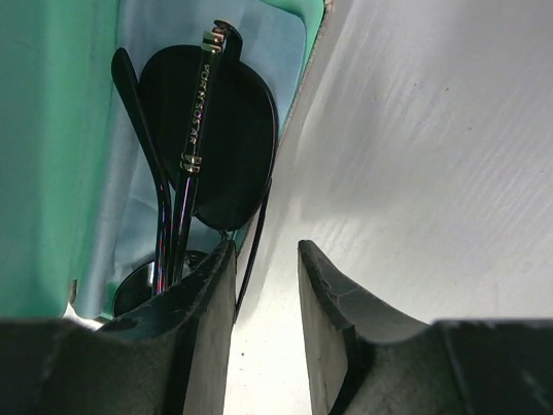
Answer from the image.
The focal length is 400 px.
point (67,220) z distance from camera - 15.3 cm
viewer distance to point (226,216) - 15.0 cm
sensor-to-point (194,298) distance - 9.1 cm
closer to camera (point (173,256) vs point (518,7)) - point (518,7)
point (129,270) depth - 17.5 cm
